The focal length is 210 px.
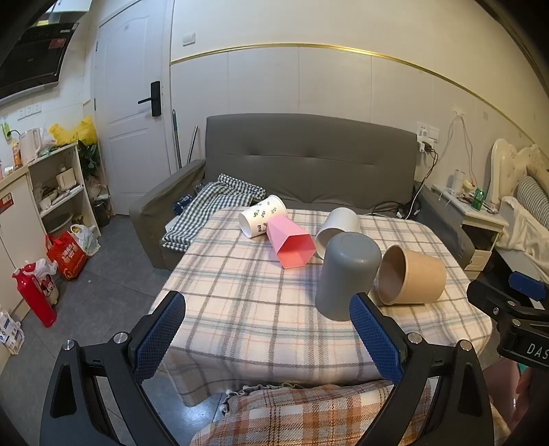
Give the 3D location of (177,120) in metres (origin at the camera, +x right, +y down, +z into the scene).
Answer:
(-0.557, -0.717, 1.100)

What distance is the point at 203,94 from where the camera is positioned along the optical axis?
3.261 feet

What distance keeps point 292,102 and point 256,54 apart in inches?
14.06

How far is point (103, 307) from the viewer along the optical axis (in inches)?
30.86

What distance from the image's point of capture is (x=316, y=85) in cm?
87.4

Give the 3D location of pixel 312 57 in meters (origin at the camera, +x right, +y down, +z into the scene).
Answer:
(0.238, -0.926, 0.790)

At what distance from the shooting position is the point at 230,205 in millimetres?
878

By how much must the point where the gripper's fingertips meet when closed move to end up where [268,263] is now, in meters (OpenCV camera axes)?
(0.004, 0.013, 0.218)

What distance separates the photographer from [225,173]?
1085 mm

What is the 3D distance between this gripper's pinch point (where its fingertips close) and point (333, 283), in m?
0.125

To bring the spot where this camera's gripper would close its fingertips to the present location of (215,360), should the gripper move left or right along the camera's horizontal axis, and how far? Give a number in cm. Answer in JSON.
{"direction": "left", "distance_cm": 5.8}

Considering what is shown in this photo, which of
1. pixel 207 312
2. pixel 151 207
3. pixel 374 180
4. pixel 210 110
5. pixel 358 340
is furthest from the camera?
pixel 210 110

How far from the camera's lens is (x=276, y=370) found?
198 mm

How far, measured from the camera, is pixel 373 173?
93.2 centimetres

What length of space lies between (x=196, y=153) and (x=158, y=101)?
0.470 meters

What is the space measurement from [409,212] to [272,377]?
1.048 metres

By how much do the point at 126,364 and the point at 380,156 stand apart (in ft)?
3.705

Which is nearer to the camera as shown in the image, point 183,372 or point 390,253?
point 183,372

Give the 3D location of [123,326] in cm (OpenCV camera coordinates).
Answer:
(-64.1, 40.6, 71.9)

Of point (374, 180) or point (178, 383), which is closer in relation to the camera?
point (178, 383)

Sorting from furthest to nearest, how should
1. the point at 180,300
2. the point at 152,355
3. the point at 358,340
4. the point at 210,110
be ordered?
the point at 210,110 > the point at 358,340 > the point at 180,300 > the point at 152,355

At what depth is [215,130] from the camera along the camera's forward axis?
1014 mm

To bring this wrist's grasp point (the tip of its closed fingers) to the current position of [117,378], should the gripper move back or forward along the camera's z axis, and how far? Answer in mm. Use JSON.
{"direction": "back", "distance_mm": 89}

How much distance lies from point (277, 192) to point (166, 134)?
0.845 meters

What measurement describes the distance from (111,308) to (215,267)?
878 mm

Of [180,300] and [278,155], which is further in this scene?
[278,155]

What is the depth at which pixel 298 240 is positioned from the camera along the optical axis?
1.108 feet
